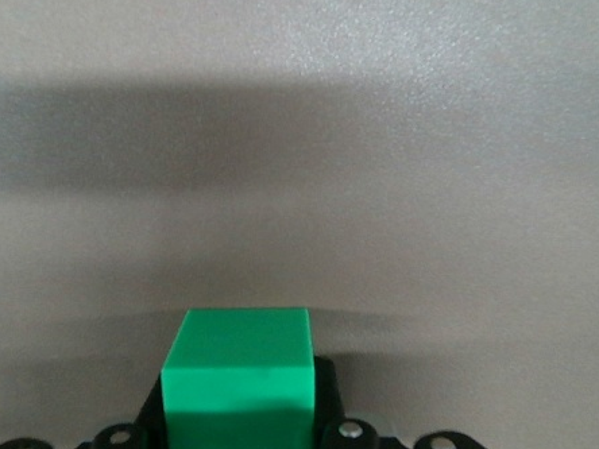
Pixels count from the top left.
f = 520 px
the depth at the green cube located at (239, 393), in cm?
12.2 cm or so.
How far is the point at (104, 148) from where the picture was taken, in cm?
That's 13.5 cm.
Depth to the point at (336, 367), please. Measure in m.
Looks like 0.154 m.
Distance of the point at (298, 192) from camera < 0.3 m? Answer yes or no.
yes
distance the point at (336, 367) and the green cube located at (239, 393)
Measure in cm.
4.0 cm or so.
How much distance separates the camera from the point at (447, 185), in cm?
Its depth is about 14.1 cm.
